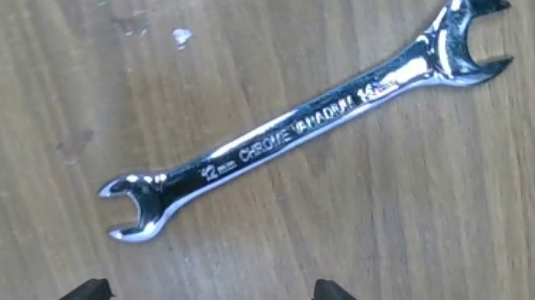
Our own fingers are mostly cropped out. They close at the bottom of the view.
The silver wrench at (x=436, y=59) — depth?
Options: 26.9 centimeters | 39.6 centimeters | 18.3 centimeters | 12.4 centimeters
18.3 centimeters
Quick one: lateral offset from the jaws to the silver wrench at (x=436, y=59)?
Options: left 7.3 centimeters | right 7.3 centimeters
right 7.3 centimeters
